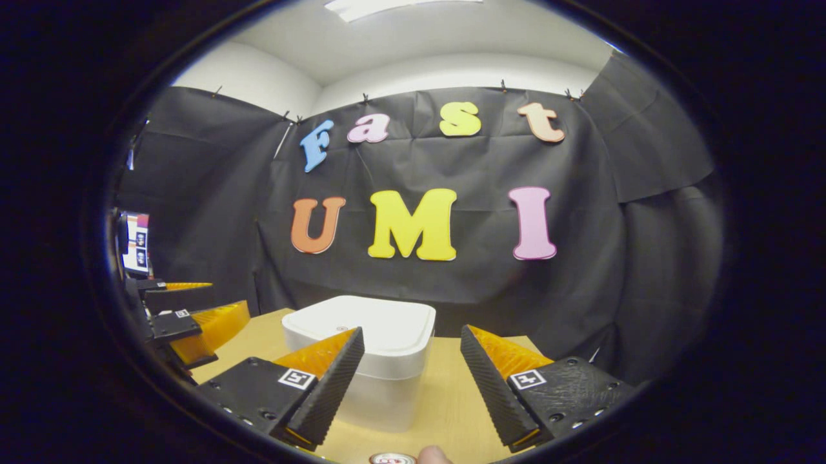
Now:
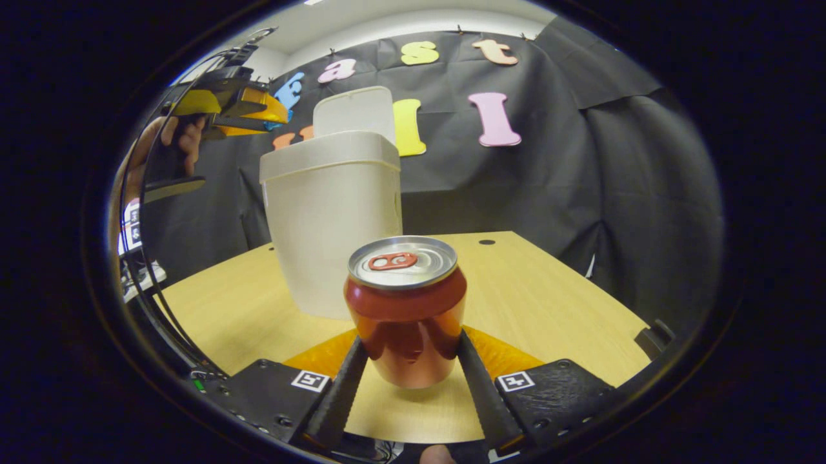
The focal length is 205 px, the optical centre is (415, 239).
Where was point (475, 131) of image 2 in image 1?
[510, 240]
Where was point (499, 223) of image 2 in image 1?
[515, 330]
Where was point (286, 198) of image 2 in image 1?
hidden
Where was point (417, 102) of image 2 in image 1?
[452, 194]
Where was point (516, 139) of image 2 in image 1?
[551, 251]
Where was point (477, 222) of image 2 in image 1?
[495, 329]
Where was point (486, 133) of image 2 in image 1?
[522, 244]
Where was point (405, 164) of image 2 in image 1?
[432, 268]
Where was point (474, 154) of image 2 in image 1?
[506, 268]
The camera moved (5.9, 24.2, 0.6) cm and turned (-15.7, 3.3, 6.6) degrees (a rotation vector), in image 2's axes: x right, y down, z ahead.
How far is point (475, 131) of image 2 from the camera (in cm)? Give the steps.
Match in image 1: (510, 240)
Lens distortion: too large to triangulate
Estimated depth ≈ 65.5 cm
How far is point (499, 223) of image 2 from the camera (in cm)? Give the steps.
Match in image 1: (515, 330)
Lens distortion: too large to triangulate
Estimated depth ≈ 74.9 cm
